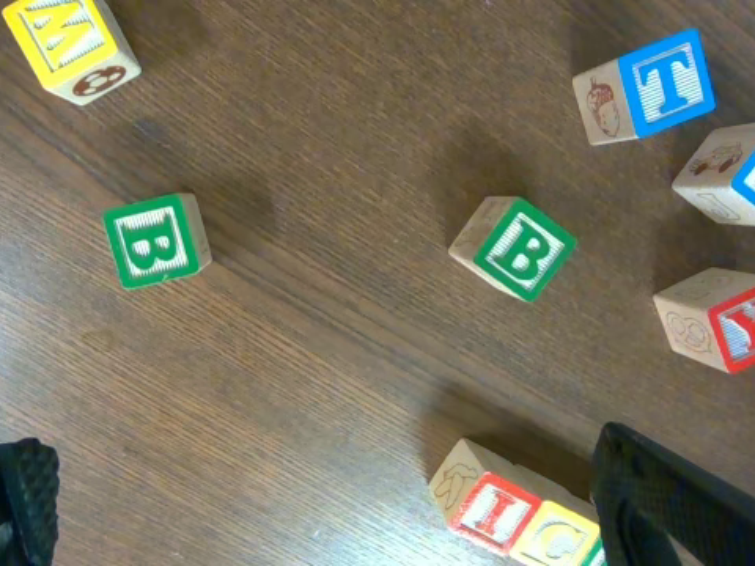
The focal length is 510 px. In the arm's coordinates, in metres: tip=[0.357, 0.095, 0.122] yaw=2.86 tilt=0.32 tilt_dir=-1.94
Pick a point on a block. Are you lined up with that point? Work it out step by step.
Block: pixel (642, 93)
Where the gripper would land: (297, 319)
Offset right in the picture ~ 0.125 m
Offset up in the picture ~ 0.090 m
Picture right, in the arm's axes = (cos(yaw), sin(yaw)) = (cos(2.86), sin(2.86)) = (-0.961, 0.278)
Picture up, in the arm's axes = (-sin(yaw), cos(yaw)) = (-0.278, -0.961)
Move = offset right * picture right + offset up * picture up = 0.125 * (-0.961, 0.278) + 0.090 * (-0.278, -0.961) = (-0.145, -0.052) m
Target = tip + move = (0.357, 0.095) + (-0.145, -0.052) = (0.212, 0.043) m
Length of the move = sqrt((-0.145)**2 + (-0.052)**2) = 0.154 m
Lined up (within 0.02 m)? 0.154 >= 0.02, so no
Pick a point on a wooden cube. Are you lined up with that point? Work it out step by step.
Wooden cube: pixel (722, 308)
Where the gripper would land: (297, 319)
Offset right in the picture ~ 0.167 m
Offset up in the picture ~ 0.010 m
Picture right, in the arm's axes = (cos(yaw), sin(yaw)) = (cos(2.86), sin(2.86)) = (-0.961, 0.278)
Picture up, in the arm's axes = (-sin(yaw), cos(yaw)) = (-0.278, -0.961)
Move = offset right * picture right + offset up * picture up = 0.167 * (-0.961, 0.278) + 0.010 * (-0.278, -0.961) = (-0.163, 0.037) m
Target = tip + move = (0.357, 0.095) + (-0.163, 0.037) = (0.194, 0.132) m
Length of the move = sqrt((-0.163)**2 + 0.037**2) = 0.167 m
Lined up (within 0.02 m)? 0.167 >= 0.02, so no
